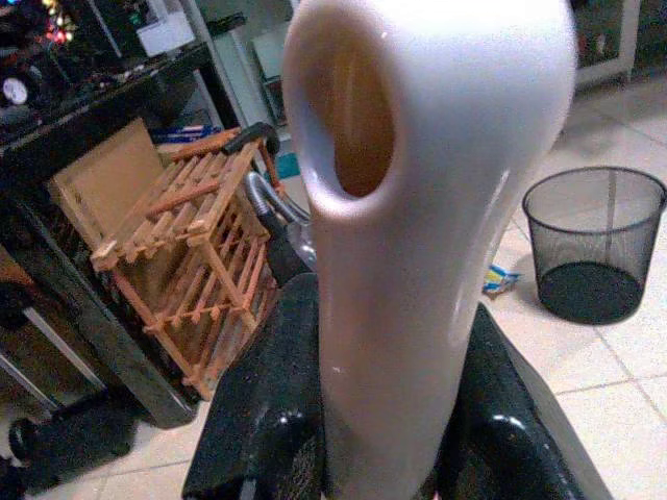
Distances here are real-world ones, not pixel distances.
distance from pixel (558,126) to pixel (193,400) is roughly 110.8 centimeters
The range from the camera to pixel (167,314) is 95.6 centimeters.
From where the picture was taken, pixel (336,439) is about 6.2 centimeters away.
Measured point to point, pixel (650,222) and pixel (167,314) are 101.3 centimeters apart.
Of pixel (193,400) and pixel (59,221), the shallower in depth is pixel (59,221).
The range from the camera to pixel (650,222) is 79.9 centimeters.
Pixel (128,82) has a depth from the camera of 116.8 centimeters.
